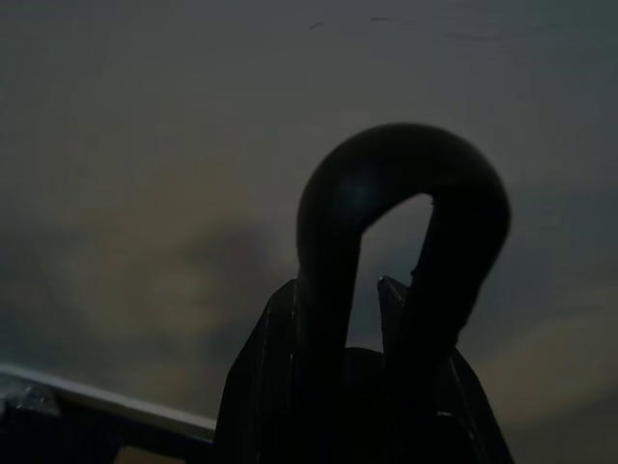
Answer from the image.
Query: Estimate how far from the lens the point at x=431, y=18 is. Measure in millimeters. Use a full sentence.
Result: The point at x=431, y=18 appears at a camera distance of 186 mm.
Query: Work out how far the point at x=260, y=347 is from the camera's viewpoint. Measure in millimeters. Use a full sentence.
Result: The point at x=260, y=347 has a depth from the camera of 76 mm.
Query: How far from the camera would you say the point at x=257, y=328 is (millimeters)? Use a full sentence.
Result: From the viewpoint of this photo, the point at x=257, y=328 is 82 mm away.
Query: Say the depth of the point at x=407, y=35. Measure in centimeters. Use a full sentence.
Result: The z-distance from the camera to the point at x=407, y=35 is 19.2 cm.
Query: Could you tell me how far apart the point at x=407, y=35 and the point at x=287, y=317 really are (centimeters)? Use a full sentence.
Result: In the real scene, the point at x=407, y=35 and the point at x=287, y=317 are separated by 16.6 cm, point to point.
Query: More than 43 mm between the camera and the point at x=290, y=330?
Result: yep
